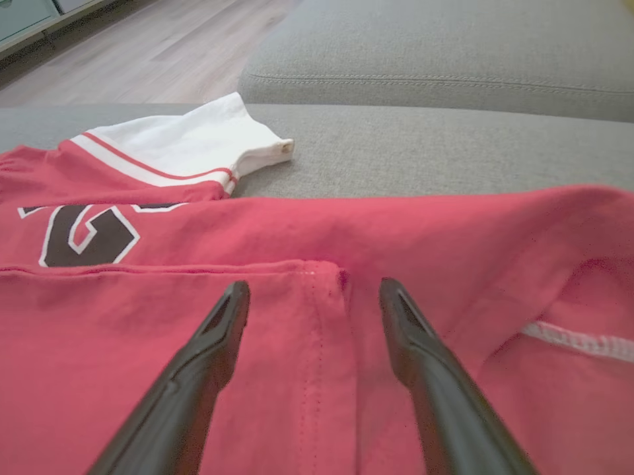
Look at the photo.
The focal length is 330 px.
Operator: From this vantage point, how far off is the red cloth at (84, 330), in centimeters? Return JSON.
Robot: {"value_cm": 12.5}
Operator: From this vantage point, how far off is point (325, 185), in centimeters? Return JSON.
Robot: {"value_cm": 19.6}
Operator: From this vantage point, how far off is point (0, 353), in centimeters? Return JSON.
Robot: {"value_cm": 12.1}
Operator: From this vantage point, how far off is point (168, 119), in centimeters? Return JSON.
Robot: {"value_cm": 23.9}
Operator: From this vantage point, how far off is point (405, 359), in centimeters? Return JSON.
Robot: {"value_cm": 8.1}
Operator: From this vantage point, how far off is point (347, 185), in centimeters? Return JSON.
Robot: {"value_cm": 19.5}
